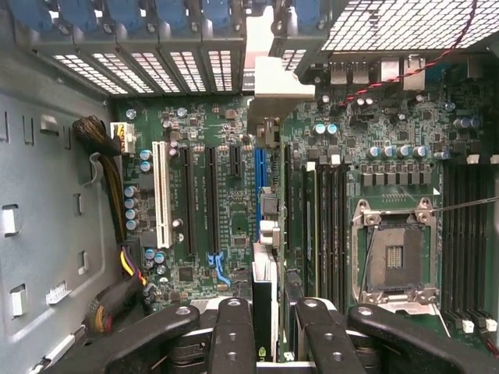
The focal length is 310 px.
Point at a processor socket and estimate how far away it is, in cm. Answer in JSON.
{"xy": [394, 253], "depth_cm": 26.7}
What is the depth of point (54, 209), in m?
0.17
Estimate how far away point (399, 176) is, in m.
0.26
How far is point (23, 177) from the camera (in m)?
0.15
